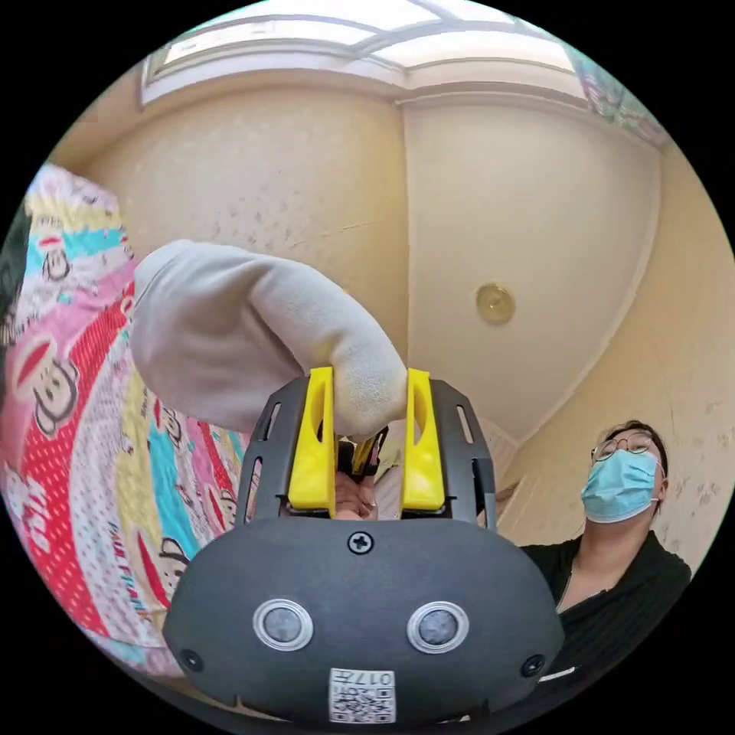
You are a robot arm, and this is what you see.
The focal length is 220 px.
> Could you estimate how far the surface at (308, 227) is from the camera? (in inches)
55.1 inches
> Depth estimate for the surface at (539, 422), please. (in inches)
90.6 inches
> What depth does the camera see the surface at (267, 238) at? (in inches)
49.5 inches
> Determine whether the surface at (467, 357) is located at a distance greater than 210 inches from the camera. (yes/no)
no
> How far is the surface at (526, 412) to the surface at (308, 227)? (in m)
3.171 meters
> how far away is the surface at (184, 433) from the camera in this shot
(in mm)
652 millimeters
